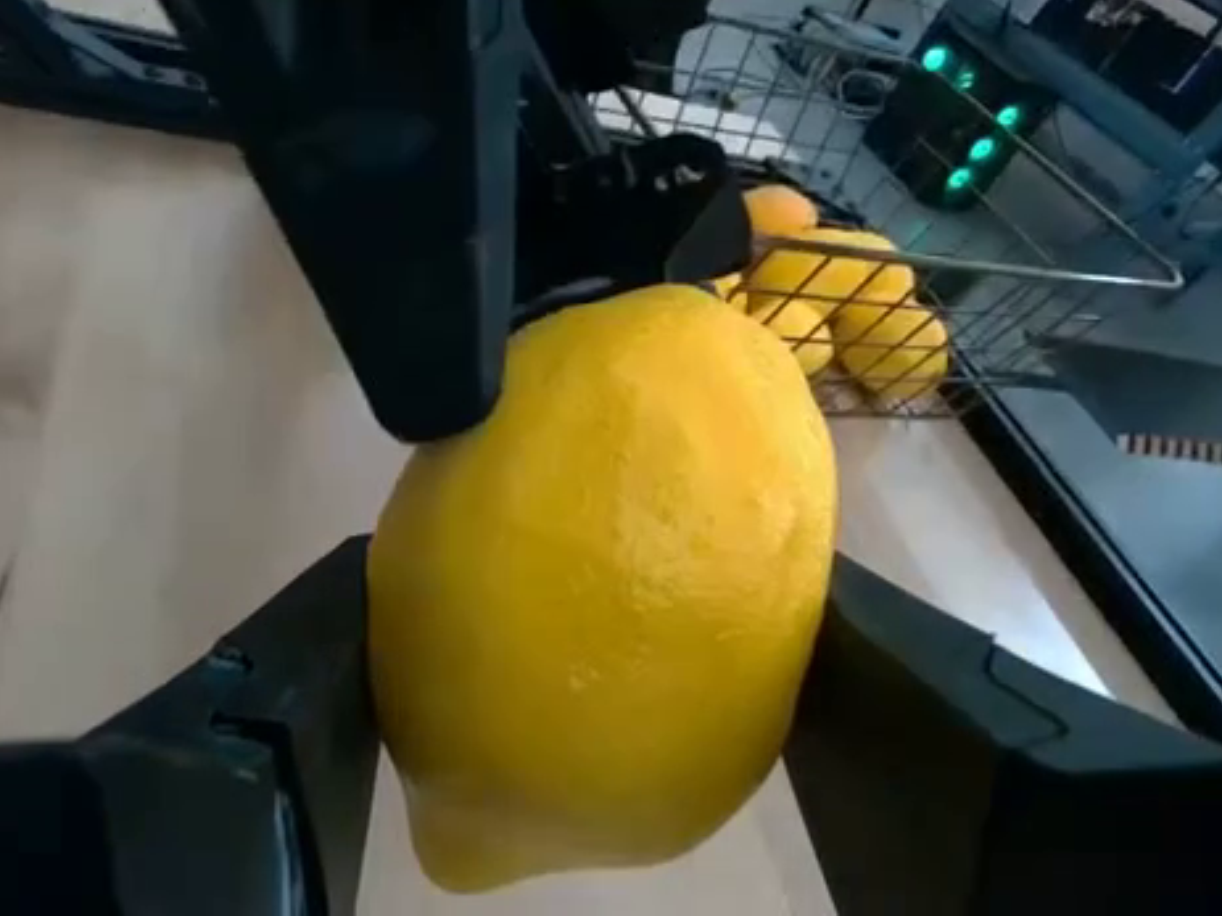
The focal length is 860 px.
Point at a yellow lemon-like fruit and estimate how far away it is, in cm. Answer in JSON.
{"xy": [603, 545], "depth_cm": 7.6}
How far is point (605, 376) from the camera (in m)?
0.082
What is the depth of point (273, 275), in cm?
39.8
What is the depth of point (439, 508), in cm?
8.1
